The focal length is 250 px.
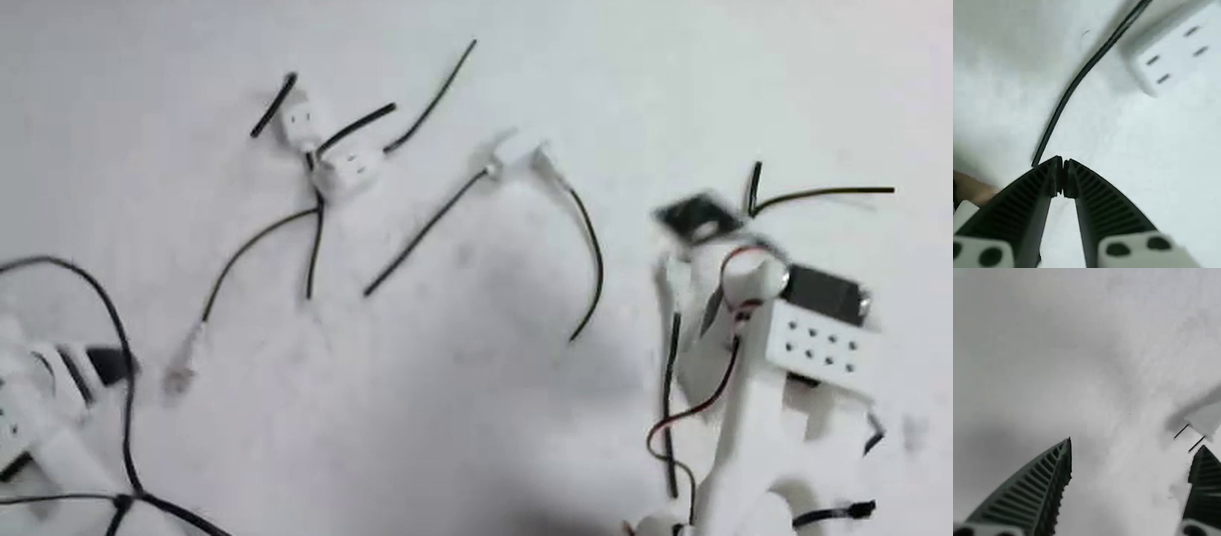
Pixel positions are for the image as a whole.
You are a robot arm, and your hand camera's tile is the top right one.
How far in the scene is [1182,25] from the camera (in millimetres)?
124

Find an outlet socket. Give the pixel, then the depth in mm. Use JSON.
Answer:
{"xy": [1176, 56], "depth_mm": 129}

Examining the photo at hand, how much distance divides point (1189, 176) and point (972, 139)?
166 millimetres

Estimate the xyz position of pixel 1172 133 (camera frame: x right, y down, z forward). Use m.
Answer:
(0.060, -0.001, 0.180)

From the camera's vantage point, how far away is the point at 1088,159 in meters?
0.192

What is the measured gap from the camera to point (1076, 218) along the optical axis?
22.2 cm

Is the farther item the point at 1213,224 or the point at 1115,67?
the point at 1213,224

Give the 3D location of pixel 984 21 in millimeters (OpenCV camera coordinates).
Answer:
(-60, -66, 145)

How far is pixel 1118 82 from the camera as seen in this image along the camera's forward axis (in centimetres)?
16.2

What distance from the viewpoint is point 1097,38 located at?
0.149 meters

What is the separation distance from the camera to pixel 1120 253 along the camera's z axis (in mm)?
73

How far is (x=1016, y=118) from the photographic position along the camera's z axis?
175 millimetres

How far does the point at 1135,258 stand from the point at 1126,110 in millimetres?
114

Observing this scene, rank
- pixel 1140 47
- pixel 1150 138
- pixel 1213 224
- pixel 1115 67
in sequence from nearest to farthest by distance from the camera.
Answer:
pixel 1140 47 < pixel 1115 67 < pixel 1150 138 < pixel 1213 224

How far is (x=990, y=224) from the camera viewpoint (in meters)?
0.084

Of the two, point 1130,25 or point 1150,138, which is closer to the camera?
point 1130,25

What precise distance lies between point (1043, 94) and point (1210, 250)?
20.7cm

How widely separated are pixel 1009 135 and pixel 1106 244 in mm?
127
